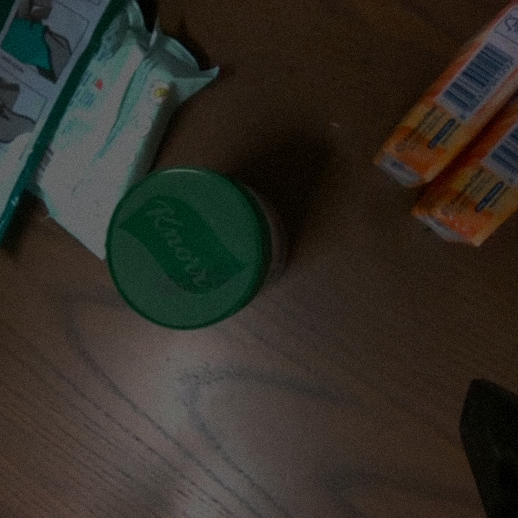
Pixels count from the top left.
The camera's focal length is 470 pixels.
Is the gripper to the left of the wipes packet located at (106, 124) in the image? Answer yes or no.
no
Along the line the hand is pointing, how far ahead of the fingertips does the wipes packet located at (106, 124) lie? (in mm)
approx. 189 millimetres
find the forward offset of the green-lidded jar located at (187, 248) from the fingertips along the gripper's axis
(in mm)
approx. 96 millimetres
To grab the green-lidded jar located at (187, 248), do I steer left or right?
left
